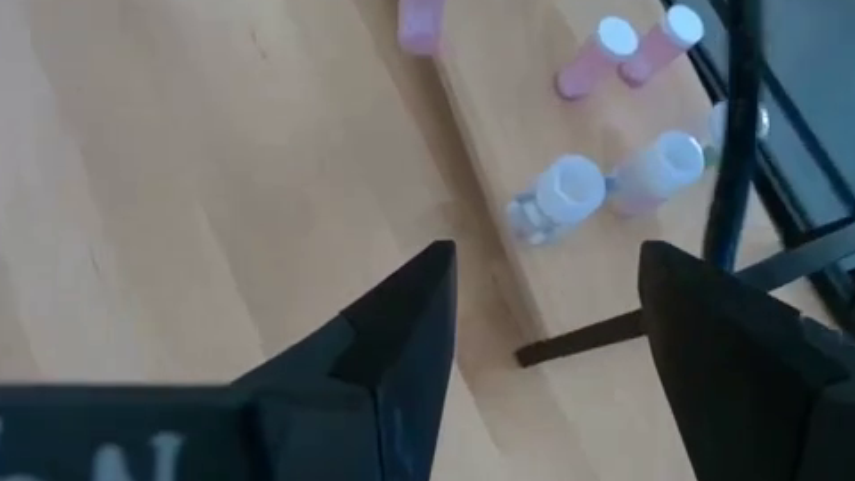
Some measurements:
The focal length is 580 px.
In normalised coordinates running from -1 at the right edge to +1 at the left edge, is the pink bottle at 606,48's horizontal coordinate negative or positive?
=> negative
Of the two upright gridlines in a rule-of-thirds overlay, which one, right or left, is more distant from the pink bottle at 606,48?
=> left
